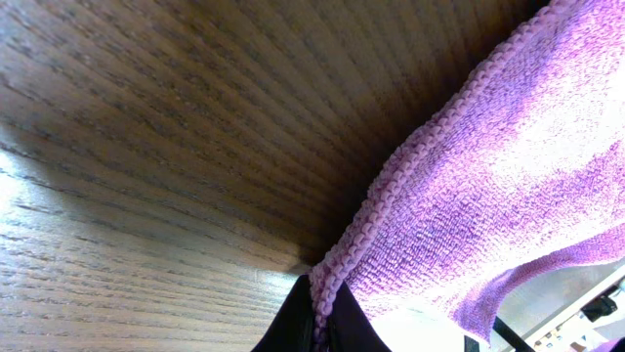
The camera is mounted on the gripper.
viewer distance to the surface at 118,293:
7.8 centimeters
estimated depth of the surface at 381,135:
8.6 centimeters
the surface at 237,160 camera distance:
6.9 centimeters
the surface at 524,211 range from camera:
12.7 centimeters
